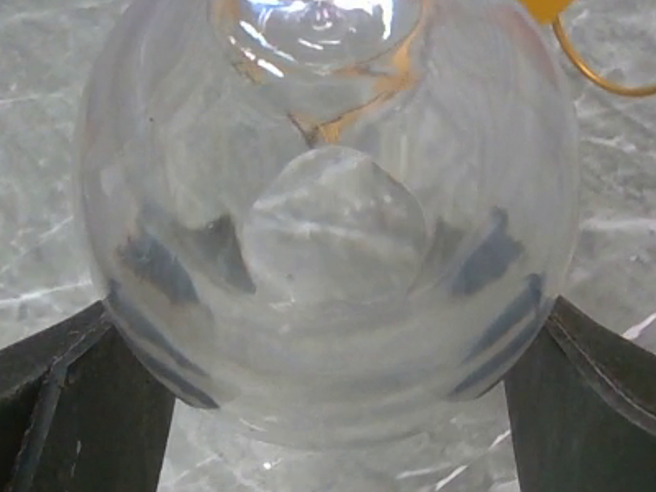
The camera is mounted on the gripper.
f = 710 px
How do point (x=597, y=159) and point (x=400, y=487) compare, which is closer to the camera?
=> Point (x=400, y=487)
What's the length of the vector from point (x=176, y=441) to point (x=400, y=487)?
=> 10cm
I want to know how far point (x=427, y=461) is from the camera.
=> 32cm
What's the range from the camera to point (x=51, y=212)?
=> 38cm
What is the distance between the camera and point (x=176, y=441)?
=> 33cm
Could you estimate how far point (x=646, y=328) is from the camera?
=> 34cm
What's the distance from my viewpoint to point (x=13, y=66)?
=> 43cm
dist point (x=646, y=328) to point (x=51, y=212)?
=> 31cm
